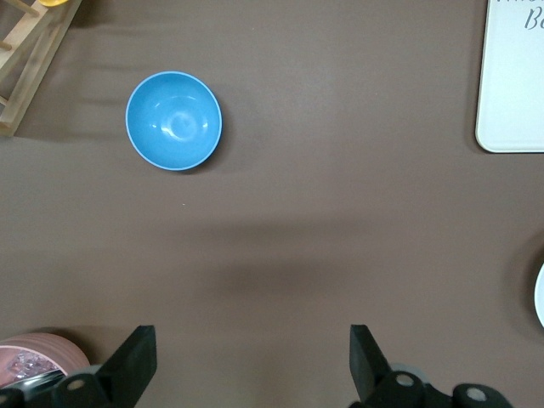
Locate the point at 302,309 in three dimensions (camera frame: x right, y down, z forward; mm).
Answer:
(46, 173, 559)

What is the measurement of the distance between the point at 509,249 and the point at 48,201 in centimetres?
75.9

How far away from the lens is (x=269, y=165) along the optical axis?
1.699 feet

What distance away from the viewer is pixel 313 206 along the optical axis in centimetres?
52.9

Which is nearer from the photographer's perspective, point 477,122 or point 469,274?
point 477,122

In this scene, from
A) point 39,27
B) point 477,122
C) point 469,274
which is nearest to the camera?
point 39,27

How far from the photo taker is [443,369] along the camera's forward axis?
1.895 feet

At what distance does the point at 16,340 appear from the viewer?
1.651ft

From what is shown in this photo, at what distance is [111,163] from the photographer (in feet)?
1.701

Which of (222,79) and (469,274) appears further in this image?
(469,274)

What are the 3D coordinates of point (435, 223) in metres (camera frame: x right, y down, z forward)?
(0.261, 0.025, 0.533)

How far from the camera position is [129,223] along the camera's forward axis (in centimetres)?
53.4

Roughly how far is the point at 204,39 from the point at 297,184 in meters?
0.259

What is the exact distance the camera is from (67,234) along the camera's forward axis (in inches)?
21.19

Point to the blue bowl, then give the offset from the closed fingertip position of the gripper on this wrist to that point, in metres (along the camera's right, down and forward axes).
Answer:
(172, 119), offset (-0.143, -0.195, 0.329)

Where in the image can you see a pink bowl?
(38, 358)

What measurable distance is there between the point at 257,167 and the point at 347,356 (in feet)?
1.189

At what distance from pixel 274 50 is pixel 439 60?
0.248 meters

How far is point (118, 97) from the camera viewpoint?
501mm
